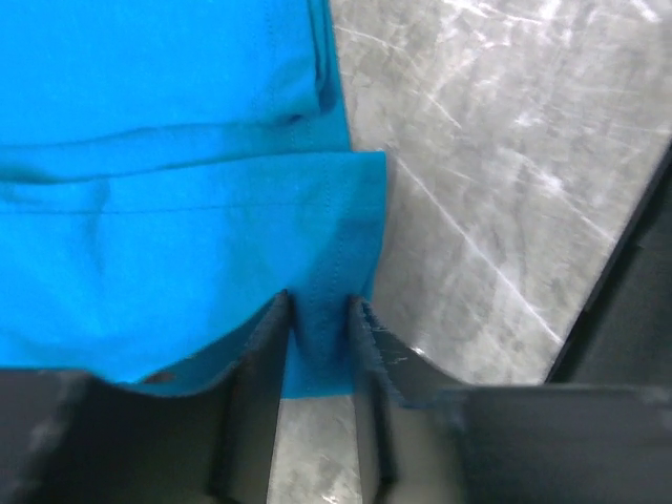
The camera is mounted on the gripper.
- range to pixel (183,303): 6.1 inches
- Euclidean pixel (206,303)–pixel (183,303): 0.3 inches
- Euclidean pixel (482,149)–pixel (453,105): 0.8 inches
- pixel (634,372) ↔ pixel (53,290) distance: 8.6 inches
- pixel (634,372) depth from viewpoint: 5.7 inches
